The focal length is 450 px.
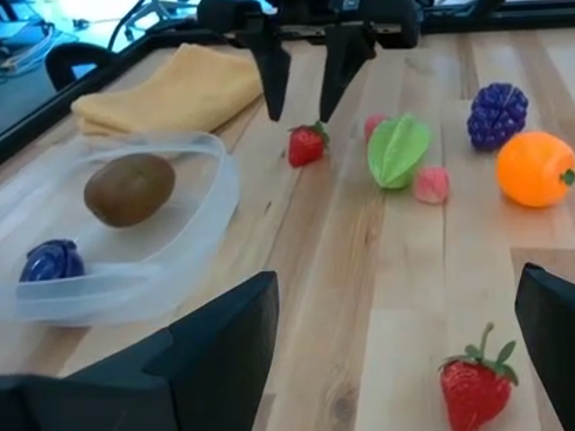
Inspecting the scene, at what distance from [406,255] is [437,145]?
14.5 cm

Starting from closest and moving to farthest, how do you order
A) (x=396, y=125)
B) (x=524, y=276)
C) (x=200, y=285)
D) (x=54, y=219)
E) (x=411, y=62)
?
(x=524, y=276)
(x=200, y=285)
(x=396, y=125)
(x=54, y=219)
(x=411, y=62)

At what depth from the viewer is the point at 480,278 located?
0.27 meters

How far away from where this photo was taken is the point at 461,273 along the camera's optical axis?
0.898 ft

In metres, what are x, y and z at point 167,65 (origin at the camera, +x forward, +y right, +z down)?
(0.554, -0.140, -0.179)

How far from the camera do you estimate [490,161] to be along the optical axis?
0.36m

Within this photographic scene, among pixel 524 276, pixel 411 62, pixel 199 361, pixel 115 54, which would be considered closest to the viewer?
pixel 199 361

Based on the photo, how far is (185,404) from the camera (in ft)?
0.21

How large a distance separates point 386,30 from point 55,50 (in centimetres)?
50.5

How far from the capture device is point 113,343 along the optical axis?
28.4 cm

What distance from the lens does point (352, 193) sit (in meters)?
0.36

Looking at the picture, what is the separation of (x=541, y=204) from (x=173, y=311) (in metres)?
0.26

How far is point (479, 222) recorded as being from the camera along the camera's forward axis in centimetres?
30.6

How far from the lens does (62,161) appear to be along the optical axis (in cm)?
48.6

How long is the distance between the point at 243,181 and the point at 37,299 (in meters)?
0.19

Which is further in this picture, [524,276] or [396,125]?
[396,125]

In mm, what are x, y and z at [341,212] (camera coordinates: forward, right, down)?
(343, 42, -2)

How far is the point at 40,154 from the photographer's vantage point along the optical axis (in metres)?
0.51

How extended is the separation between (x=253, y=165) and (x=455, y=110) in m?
0.21

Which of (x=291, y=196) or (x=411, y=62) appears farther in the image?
(x=411, y=62)

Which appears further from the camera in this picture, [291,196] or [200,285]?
[291,196]

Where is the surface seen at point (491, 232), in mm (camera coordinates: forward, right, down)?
(296, 143, 12)

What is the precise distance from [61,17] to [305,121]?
4142 mm
